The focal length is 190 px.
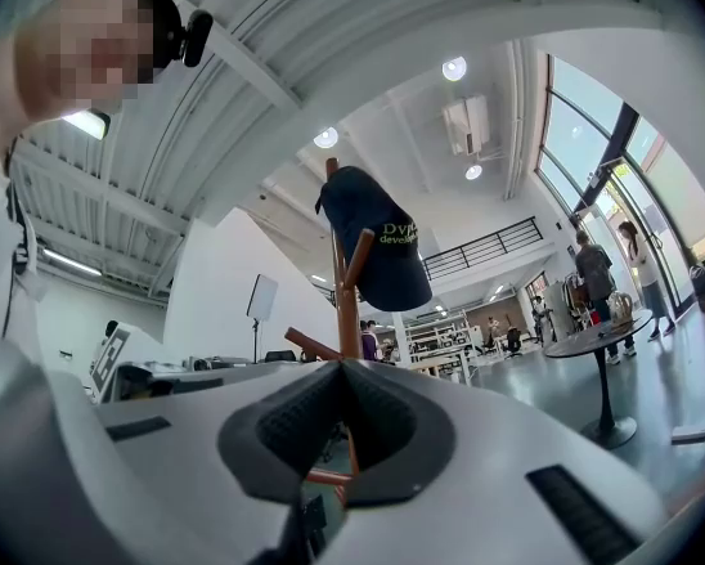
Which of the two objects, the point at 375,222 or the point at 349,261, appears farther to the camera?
the point at 349,261

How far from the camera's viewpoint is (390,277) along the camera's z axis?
0.269m

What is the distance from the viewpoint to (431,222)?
5.387 m

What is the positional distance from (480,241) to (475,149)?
236.2 centimetres

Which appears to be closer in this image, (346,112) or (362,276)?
(362,276)

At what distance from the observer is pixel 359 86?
85.4cm

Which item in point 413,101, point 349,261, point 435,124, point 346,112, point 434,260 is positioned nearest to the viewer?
point 349,261

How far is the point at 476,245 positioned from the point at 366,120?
4.177 metres

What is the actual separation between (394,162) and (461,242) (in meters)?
2.786

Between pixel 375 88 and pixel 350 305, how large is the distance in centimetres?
134.1

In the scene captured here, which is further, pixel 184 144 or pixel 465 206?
pixel 465 206

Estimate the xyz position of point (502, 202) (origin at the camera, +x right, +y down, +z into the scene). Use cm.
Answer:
(426.5, -214.7, 448.2)

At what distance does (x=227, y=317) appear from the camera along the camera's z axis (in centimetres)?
193.3

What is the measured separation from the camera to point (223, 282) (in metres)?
1.943

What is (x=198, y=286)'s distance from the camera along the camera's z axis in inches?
63.36

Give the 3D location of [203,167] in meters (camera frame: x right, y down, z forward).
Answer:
(-1.346, -1.024, 1.298)

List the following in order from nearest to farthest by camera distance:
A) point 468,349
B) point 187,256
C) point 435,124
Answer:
point 187,256 → point 435,124 → point 468,349

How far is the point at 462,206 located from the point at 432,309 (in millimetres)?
3212

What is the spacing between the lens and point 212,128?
3.296 feet

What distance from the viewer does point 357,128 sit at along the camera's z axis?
329.1 centimetres

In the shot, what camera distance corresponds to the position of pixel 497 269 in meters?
4.463

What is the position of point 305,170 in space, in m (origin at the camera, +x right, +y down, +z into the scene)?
(-1.108, -2.678, 4.114)

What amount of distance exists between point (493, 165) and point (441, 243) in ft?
8.429
